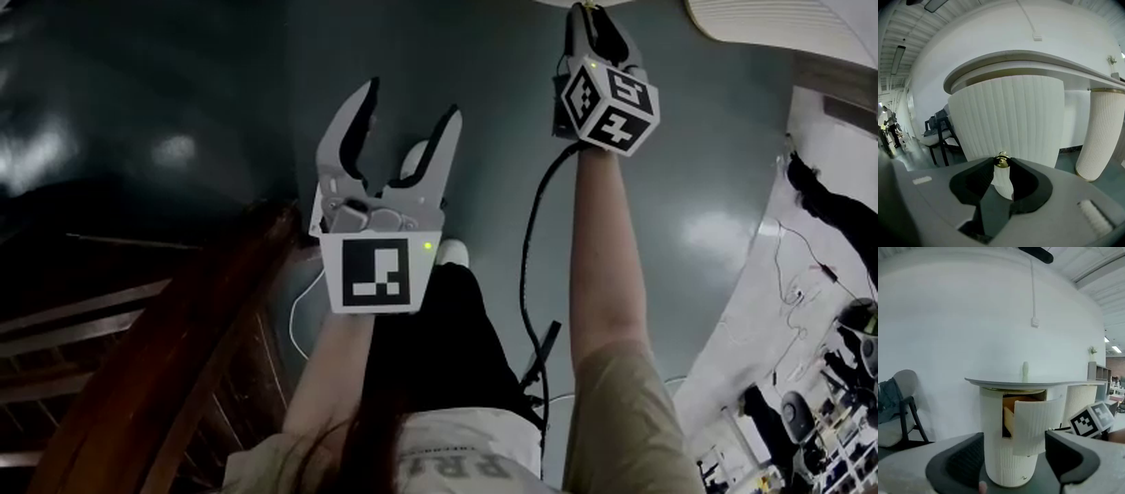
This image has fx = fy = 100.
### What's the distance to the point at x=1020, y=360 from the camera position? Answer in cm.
Measured from the camera, the point at x=1020, y=360 is 87.2 centimetres away.

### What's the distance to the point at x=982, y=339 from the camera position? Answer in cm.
Measured from the camera, the point at x=982, y=339 is 78.7 centimetres away.

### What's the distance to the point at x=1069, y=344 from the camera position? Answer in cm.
Measured from the camera, the point at x=1069, y=344 is 101.9 centimetres away.

